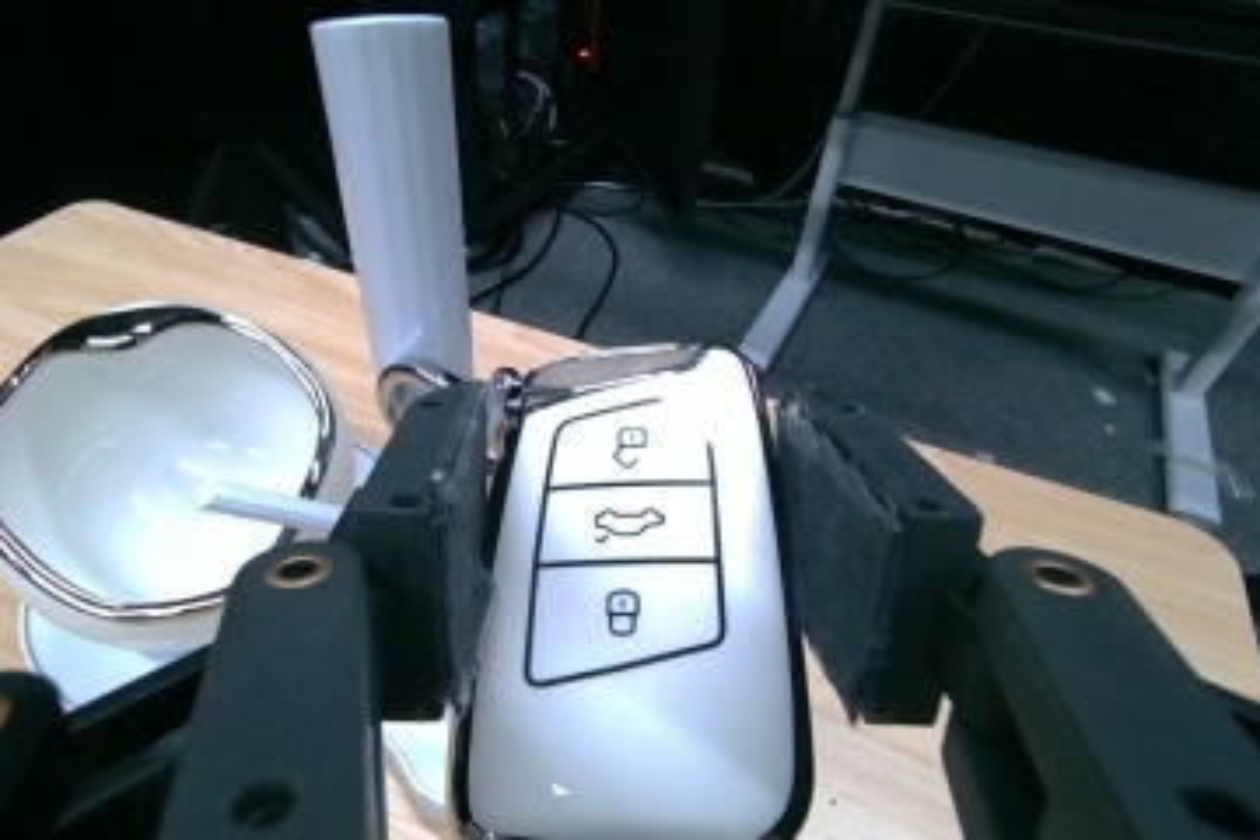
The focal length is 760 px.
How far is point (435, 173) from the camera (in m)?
0.123
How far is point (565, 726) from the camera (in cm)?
7.7
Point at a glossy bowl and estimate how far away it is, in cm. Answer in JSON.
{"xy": [166, 400], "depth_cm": 31.9}
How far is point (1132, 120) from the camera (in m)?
1.462
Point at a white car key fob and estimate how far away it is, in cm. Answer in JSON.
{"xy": [635, 726], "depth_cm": 7.6}
